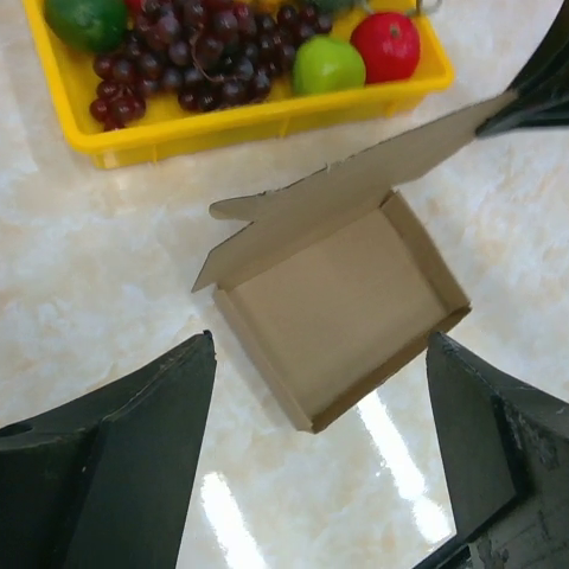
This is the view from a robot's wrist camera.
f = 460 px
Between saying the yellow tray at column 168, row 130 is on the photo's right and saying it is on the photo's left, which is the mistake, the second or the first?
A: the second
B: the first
B
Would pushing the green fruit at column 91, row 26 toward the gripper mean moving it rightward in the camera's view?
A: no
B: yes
B
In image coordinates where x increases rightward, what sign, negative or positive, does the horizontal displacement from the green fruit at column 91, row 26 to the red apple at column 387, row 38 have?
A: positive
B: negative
A
